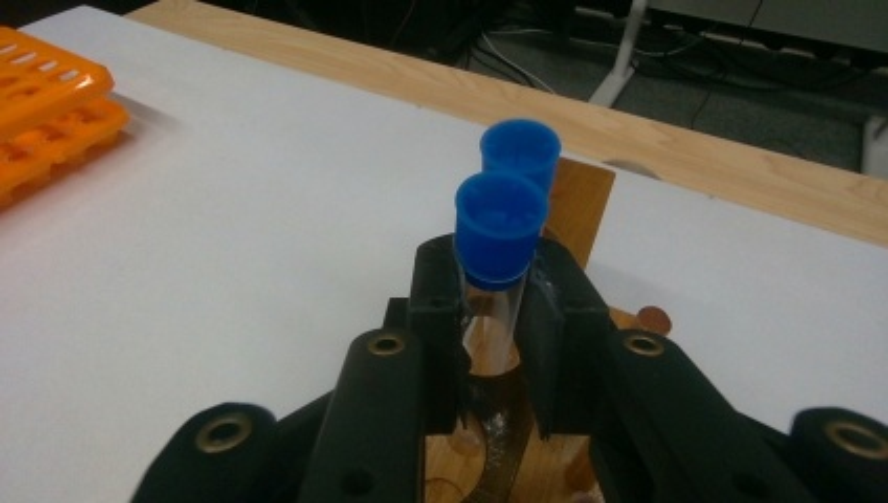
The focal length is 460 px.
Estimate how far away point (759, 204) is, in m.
0.291
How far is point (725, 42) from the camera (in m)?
1.723
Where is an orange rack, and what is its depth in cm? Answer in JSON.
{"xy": [59, 118], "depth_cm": 27.5}
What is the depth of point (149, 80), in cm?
36.0
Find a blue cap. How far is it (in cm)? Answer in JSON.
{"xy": [501, 202], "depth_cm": 6.9}
